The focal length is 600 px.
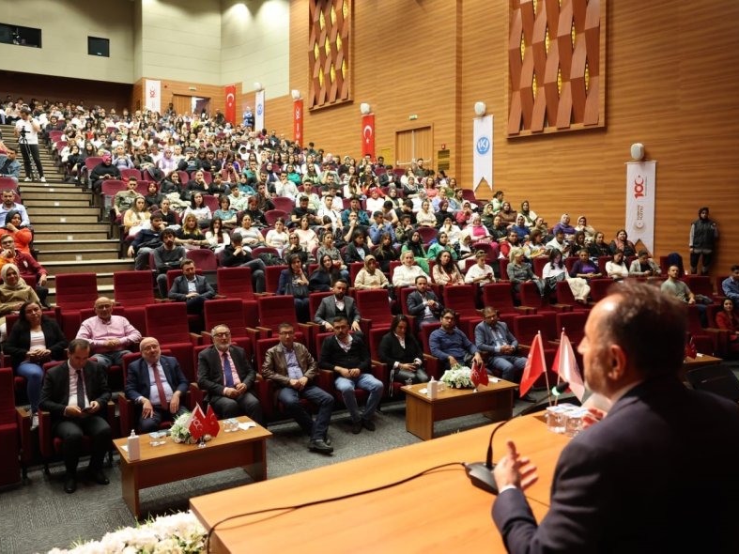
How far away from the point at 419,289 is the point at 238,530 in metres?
4.65

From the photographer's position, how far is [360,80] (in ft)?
46.4

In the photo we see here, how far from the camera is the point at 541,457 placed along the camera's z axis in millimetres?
1635

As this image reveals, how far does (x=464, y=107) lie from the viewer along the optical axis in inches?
464

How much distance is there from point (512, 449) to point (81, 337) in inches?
153

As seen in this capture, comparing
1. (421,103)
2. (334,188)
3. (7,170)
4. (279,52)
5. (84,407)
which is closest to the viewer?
(84,407)

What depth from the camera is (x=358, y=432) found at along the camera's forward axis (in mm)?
4331

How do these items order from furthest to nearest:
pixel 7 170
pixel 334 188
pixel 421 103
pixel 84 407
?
1. pixel 421 103
2. pixel 334 188
3. pixel 7 170
4. pixel 84 407

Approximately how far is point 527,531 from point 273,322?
440cm

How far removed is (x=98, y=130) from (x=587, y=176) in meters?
9.25

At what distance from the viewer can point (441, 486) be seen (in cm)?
143

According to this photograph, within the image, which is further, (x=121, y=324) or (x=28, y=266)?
(x=28, y=266)

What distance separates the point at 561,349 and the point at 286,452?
2267 millimetres

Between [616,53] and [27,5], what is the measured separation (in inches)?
636

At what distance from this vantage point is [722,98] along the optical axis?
26.9 feet

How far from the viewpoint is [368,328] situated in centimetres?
536

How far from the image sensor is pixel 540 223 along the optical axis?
920cm

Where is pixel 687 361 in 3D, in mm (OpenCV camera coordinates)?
(2714, 717, 5190)

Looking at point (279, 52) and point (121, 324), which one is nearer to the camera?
point (121, 324)

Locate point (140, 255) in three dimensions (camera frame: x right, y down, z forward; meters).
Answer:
(-2.28, -0.21, 5.90)

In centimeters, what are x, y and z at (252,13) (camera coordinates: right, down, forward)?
(-358, -803, 1819)

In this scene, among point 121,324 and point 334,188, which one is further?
point 334,188

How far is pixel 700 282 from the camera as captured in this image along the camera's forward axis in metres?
7.65
